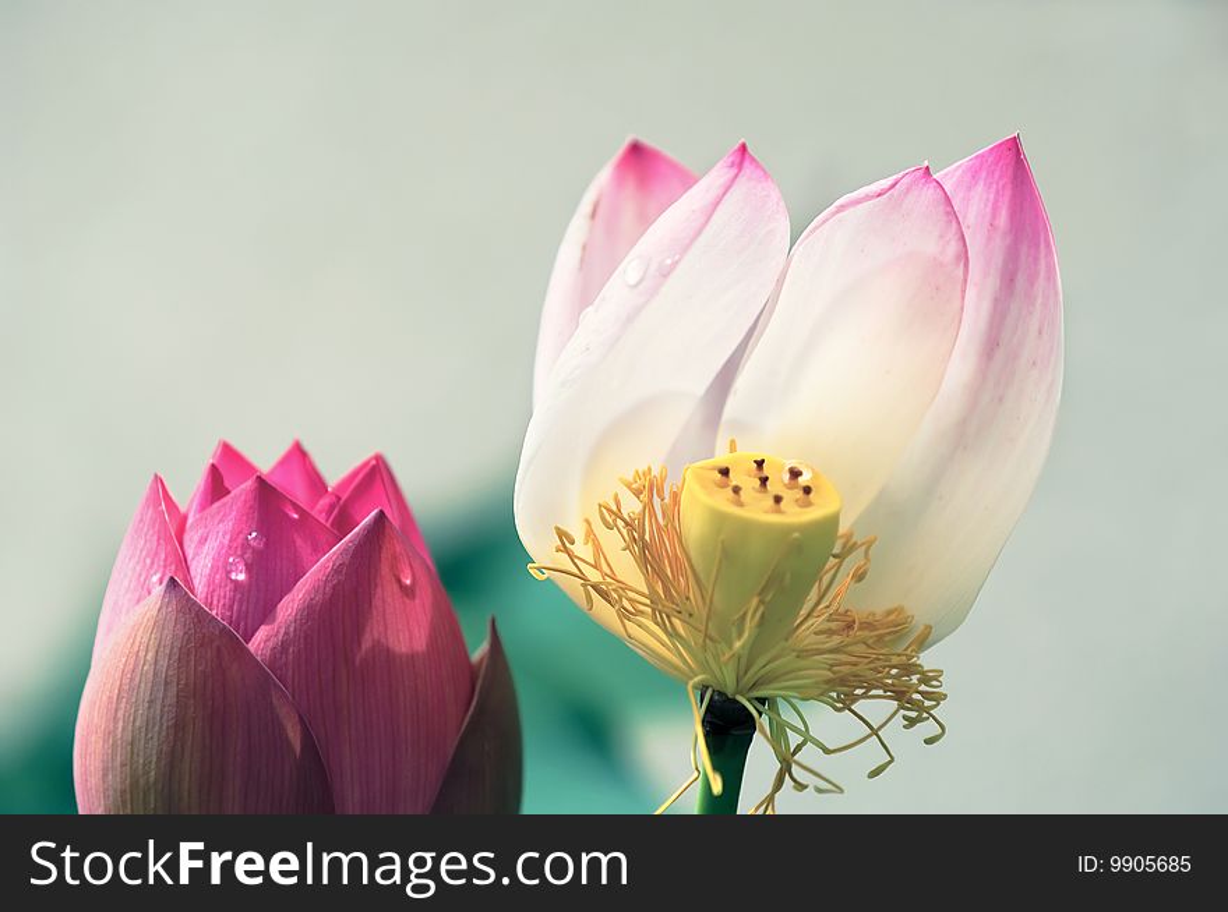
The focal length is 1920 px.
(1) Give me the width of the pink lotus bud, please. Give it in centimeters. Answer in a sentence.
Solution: From the image, the width of the pink lotus bud is estimated at 8 cm.
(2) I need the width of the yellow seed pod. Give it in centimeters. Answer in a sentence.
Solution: The span of the yellow seed pod from edge to edge is 3 cm.
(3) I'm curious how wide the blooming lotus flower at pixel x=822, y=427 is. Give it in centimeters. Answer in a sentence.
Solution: The blooming lotus flower at pixel x=822, y=427 is approximately 9 cm in width.
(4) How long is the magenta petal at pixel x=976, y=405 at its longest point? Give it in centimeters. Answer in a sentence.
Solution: The length of the magenta petal at pixel x=976, y=405 is about 9 cm.
